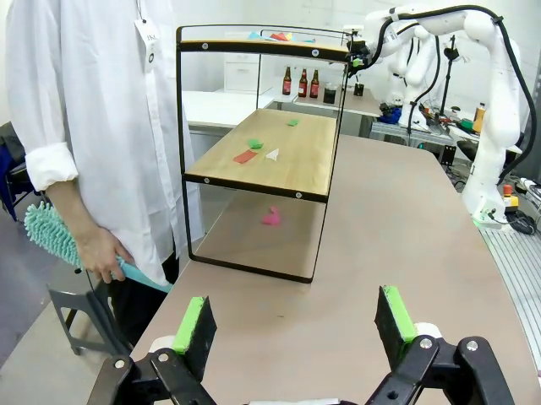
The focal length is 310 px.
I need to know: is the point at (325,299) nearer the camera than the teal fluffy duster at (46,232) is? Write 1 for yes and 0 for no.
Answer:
1
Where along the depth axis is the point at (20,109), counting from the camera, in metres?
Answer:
about 0.378m
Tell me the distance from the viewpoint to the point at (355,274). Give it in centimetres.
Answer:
about 49.5cm
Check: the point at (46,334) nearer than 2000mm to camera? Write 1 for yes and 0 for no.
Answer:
1
